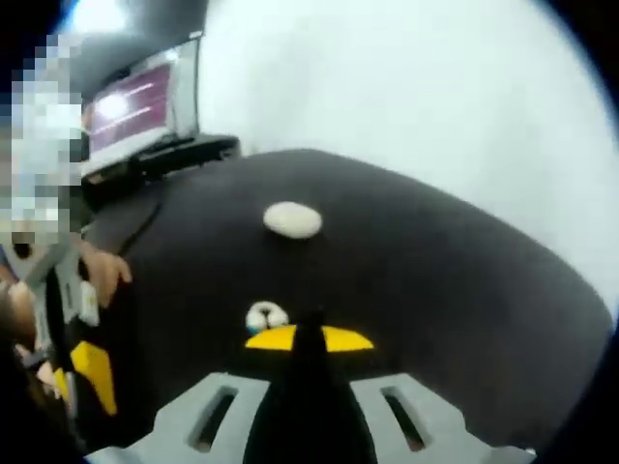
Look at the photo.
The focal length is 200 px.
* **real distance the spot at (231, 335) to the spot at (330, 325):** 0.07 m.
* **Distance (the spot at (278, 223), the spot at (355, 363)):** 0.16 m.
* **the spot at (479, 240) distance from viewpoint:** 0.22 m.
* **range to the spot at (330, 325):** 0.13 m.
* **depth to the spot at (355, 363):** 0.07 m.
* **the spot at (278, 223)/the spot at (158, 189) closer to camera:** The spot at (278, 223).
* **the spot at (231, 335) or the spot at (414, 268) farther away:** The spot at (414, 268).
